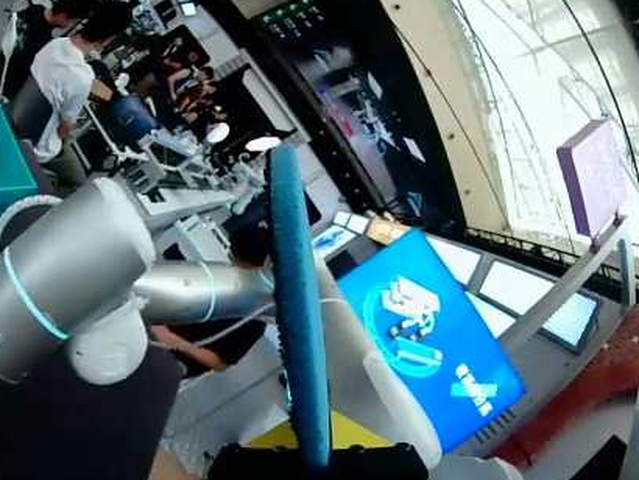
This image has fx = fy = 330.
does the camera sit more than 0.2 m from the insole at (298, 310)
No.
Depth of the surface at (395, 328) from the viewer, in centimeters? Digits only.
151.6
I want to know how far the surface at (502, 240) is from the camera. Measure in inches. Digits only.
214.3
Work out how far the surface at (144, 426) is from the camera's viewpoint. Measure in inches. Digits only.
23.8
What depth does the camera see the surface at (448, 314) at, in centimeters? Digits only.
149.8
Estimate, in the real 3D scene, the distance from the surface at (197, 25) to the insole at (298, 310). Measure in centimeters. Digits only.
774.0
